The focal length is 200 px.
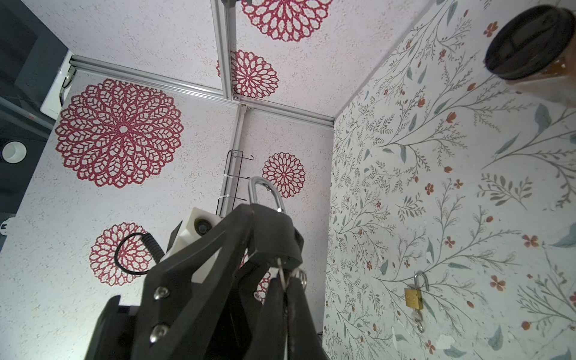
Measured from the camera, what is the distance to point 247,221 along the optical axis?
0.335ft

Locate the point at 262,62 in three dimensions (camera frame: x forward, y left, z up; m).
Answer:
(0.624, 0.074, 0.326)

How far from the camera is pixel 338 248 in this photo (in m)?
0.592

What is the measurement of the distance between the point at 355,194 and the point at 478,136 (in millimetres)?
300

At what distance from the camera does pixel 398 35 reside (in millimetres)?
467

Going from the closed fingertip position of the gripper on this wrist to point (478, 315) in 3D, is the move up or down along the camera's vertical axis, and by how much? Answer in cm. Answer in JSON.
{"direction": "down", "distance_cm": 10.2}

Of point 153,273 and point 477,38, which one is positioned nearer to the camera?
point 153,273

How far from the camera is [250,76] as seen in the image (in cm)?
68.1

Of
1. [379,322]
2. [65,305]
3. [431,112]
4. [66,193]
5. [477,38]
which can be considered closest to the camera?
[477,38]

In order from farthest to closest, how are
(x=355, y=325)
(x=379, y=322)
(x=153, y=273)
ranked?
1. (x=355, y=325)
2. (x=379, y=322)
3. (x=153, y=273)

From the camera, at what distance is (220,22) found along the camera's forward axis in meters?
0.486

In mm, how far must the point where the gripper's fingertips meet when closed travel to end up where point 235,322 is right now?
63

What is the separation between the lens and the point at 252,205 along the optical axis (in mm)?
112

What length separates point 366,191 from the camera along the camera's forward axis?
495mm

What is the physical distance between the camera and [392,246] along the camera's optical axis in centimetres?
38.2

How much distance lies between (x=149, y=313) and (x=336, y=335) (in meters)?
0.574

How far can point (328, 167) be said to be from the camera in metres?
0.824

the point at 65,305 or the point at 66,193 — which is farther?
the point at 66,193

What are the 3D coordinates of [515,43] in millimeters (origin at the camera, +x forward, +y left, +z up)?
(149, -171, 92)

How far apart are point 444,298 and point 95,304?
83.4cm

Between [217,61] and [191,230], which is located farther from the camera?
[217,61]

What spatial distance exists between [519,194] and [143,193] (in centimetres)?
84.5

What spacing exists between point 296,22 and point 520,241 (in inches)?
21.68

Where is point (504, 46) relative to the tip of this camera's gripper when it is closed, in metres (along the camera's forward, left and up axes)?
(0.062, -0.171, 0.145)

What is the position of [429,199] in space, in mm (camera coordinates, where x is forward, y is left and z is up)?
(318, -226, -37)

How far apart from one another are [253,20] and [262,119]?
0.344 m

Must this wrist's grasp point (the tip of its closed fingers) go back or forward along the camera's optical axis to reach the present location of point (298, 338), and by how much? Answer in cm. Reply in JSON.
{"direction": "back", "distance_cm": 3.3}
